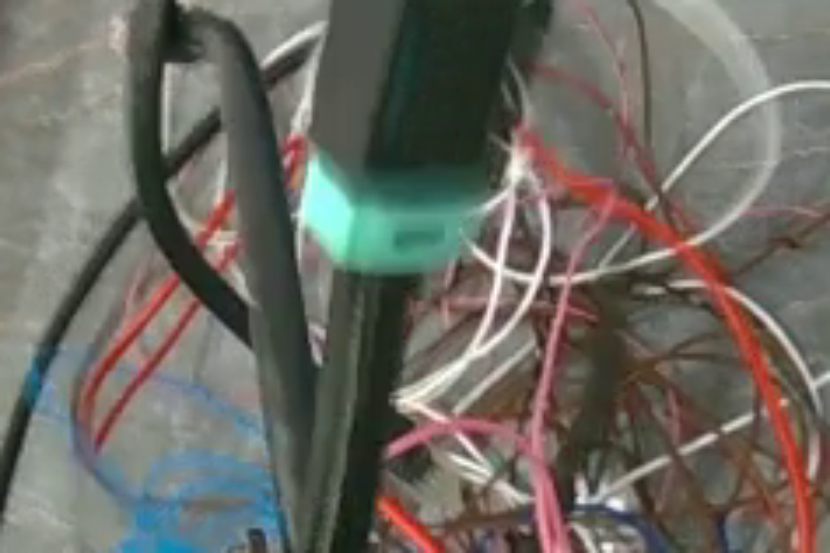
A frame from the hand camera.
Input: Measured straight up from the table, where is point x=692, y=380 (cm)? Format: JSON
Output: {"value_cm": 0.0}
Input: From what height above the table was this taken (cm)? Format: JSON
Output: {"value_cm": 36.4}
